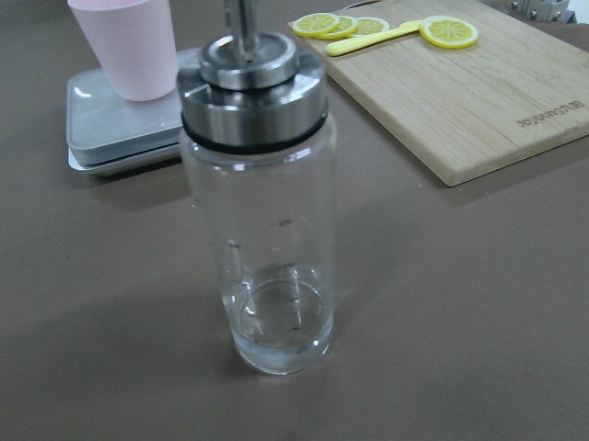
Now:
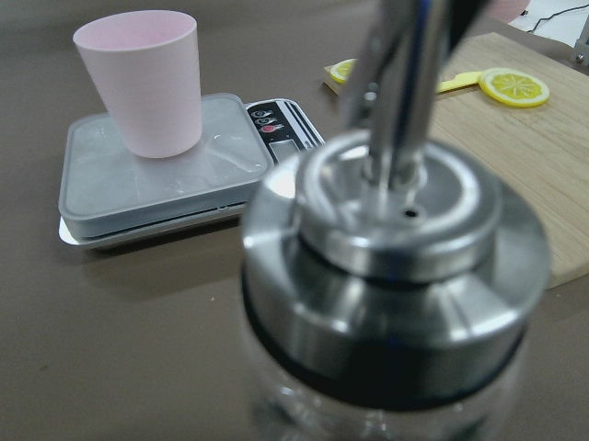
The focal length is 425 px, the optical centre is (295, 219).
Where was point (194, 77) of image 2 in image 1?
[168, 31]
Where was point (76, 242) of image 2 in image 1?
[83, 168]
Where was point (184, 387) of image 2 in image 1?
[173, 262]
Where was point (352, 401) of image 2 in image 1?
moved
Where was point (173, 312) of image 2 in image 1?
[162, 216]
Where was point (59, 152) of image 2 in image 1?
[60, 106]
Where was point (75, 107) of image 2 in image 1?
[70, 68]
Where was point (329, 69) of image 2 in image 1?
[291, 24]
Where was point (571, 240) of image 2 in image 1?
[472, 147]
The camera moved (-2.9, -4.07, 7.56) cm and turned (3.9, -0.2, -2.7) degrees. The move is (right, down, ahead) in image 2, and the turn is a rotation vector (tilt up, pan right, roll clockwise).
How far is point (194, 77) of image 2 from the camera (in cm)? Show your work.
Match in image 1: (168, 31)
Lens distortion: small
With the camera's turn undone = (168, 31) rotated by (-3.9, 0.2, 2.7) degrees = (181, 59)
Shift in y = 59 - 77 = -18 px
Pixels from centre = 59 - 219 = -160 px
Depth = (focal length * move down - pixels from centre * move ahead) / shift = (425 * (-4.07) - (-160) * 7.56) / (-18) = (-1729.75 - (-1209.6)) / (-18) = -520.15 / (-18) = 28.9 cm
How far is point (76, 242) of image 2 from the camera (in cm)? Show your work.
Match in image 1: (83, 168)
Lens distortion: small
With the camera's turn undone = (83, 168) rotated by (-3.9, 0.2, 2.7) degrees = (88, 187)
Shift in y = 187 - 242 = -55 px
Pixels from centre = 187 - 219 = -32 px
Depth = (focal length * move down - pixels from centre * move ahead) / shift = (425 * (-4.07) - (-32) * 7.56) / (-55) = (-1729.75 - (-241.92)) / (-55) = -1487.83 / (-55) = 27.1 cm
